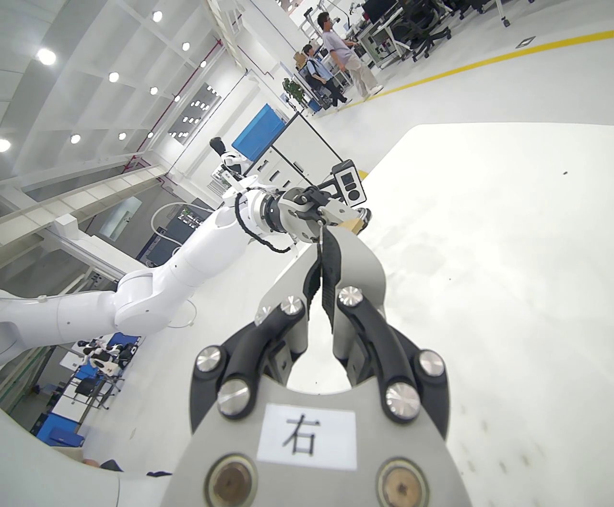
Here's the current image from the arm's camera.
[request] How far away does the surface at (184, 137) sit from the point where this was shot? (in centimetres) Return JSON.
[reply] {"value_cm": 622}
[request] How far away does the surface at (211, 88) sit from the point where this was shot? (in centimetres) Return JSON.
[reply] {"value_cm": 601}
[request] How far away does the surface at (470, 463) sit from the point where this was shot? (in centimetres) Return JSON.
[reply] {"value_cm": 18}
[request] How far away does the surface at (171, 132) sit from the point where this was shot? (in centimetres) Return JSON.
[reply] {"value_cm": 615}
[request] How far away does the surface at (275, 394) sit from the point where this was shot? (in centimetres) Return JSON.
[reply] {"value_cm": 7}
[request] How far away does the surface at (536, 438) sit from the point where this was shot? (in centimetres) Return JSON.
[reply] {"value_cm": 16}
